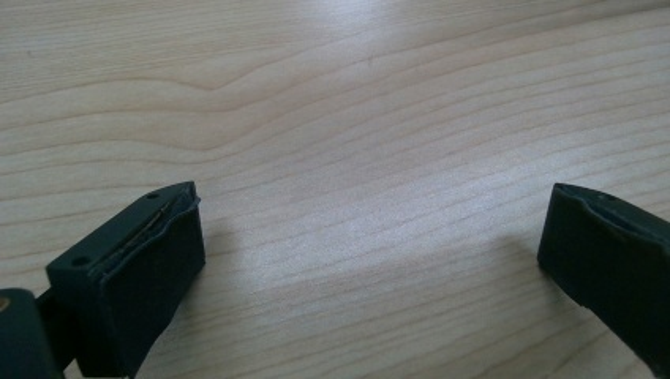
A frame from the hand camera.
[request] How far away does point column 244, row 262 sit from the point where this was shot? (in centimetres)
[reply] approximately 9.8 centimetres
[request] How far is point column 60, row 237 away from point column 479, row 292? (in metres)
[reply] approximately 0.121 metres
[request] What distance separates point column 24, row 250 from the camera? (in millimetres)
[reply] approximately 98 millimetres
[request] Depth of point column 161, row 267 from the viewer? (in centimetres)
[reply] approximately 6.7 centimetres
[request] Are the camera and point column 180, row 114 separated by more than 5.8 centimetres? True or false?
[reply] true
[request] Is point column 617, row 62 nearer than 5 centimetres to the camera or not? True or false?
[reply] false
